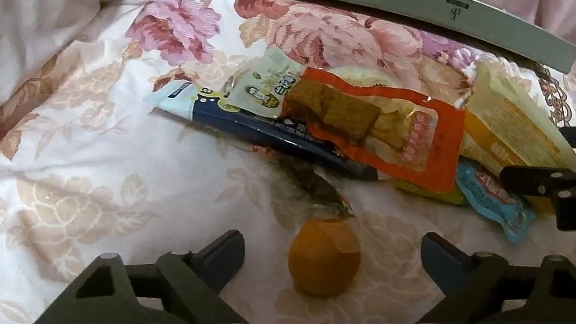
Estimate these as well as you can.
**Can I get the width of the small orange fruit in centimetres? Just the number.**
3.3

**The small orange fruit — depth in centimetres? Just the number.**
14.1

